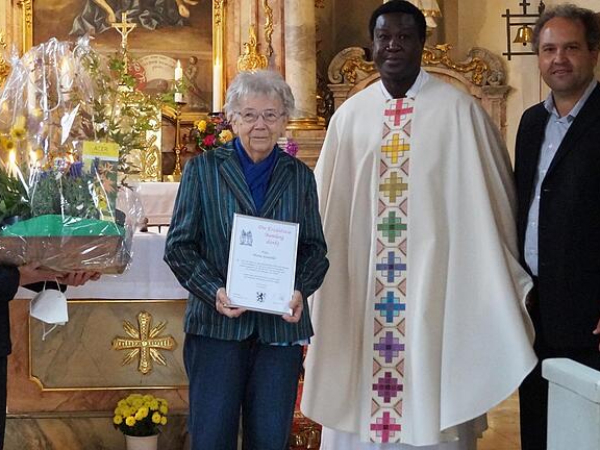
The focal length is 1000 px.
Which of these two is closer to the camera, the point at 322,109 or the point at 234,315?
the point at 234,315

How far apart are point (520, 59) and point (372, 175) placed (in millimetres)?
5596

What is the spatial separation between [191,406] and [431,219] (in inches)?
40.7

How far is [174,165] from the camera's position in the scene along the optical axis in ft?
26.8

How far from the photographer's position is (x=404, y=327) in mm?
3427

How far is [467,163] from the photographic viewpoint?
3358mm

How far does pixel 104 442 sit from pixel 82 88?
2.02 metres

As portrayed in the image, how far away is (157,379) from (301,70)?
4.37 m

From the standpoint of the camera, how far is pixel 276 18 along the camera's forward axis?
8.49 m

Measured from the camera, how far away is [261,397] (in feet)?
9.50

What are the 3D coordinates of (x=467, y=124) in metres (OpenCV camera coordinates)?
(0.56, -0.34, 3.40)

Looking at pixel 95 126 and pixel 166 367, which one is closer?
pixel 95 126

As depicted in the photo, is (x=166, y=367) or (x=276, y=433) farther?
(x=166, y=367)

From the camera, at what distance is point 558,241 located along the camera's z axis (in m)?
3.17

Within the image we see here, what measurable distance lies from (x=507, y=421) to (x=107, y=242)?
342 cm

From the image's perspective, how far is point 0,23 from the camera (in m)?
8.40

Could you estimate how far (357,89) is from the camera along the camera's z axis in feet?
28.1

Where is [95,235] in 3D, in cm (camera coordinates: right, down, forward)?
(-56, 3, 272)

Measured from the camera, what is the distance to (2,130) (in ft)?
9.16

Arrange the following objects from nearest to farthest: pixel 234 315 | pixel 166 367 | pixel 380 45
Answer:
pixel 234 315 → pixel 380 45 → pixel 166 367

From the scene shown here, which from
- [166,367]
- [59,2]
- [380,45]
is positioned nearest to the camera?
[380,45]

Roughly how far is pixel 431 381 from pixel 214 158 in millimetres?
1081

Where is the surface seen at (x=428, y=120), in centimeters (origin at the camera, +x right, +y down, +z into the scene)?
(44, -36, 343)
